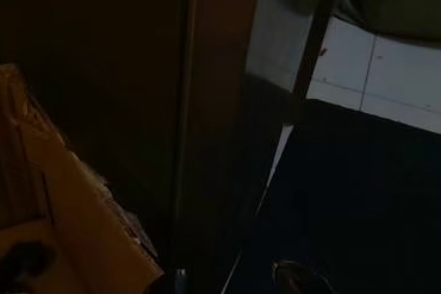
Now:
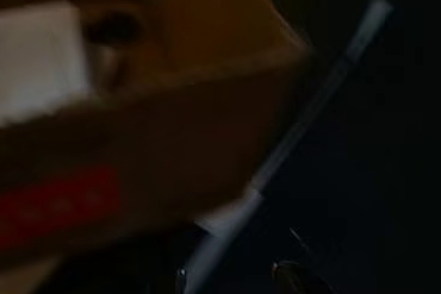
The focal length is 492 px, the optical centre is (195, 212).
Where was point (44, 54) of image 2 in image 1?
out of view
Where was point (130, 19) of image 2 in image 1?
[39, 246]
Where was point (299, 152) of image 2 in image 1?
out of view
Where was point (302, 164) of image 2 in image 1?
out of view
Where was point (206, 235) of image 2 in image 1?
out of view
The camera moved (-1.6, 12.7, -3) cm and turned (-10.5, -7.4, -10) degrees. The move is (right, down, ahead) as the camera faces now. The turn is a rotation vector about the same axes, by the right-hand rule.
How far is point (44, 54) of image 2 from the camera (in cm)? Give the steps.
In image 1: out of view, so can't triangulate
Depth ~ 42.1 cm
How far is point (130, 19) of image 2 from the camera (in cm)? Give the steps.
In image 1: (39, 246)
Lens distortion: small
With the camera's turn undone = (39, 246) rotated by (10.5, 7.4, 10) degrees = (110, 135)
Shift in y = 135 - 19 = 116 px
Pixels from centre = 135 - 212 = -77 px
Depth = (focal length * move down - pixels from centre * move ahead) / shift = (492 * 12.7 - (-77) * (-3)) / 116 = (6248.4 - 231) / 116 = 6017.4 / 116 = 51.9 cm
